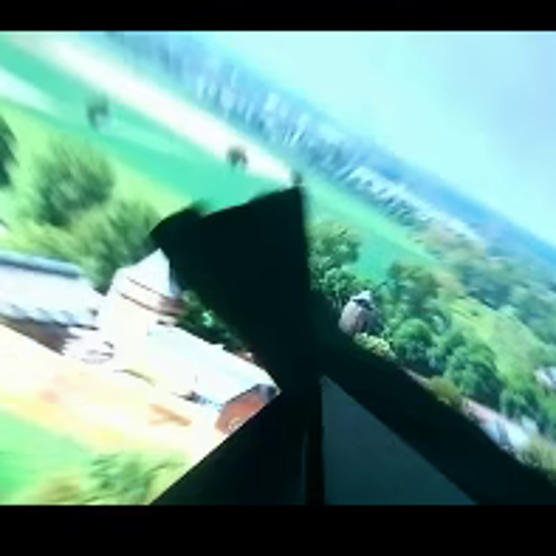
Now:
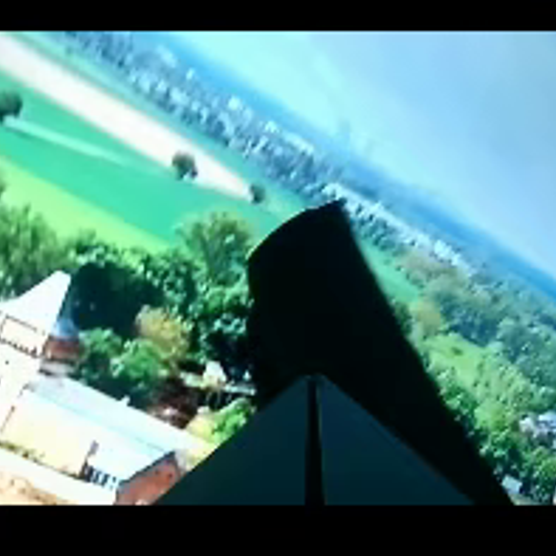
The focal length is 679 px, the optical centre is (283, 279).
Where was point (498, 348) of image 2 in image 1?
[512, 312]
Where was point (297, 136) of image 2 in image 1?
[328, 126]
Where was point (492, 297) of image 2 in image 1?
[506, 268]
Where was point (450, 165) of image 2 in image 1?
[466, 151]
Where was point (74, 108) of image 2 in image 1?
[144, 109]
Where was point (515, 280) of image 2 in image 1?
[526, 254]
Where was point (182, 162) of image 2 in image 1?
[234, 154]
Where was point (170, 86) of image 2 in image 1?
[220, 87]
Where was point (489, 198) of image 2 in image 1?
[502, 181]
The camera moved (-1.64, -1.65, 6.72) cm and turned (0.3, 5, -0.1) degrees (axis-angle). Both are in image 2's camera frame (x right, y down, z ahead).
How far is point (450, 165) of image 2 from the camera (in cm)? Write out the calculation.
Same point in image 1: (466, 151)
Lens distortion: small
Without the rotation = (466, 151) rotated by (-0.3, -5, 0.1) degrees = (404, 157)
Parallax in x = 404 − 450 = -46 px
Pixels from centre = 404 − 283 = 121 px
Depth = (focal length × move right − pixels from centre × move ahead) / parallax = (679 × (-1.64) − 121 × 6.72) / (-46) = (-1113.56 − 813.12) / (-46) = -1926.68 / (-46) = 41.9 cm
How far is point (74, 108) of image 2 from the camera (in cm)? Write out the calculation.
Same point in image 1: (144, 109)
Lens distortion: small
Without the rotation = (144, 109) rotated by (-0.3, -5, 0.1) degrees = (82, 109)
Parallax in x = 82 − 74 = 8 px, too small to triangulate
Estimated depth ≈ 34.4 cm
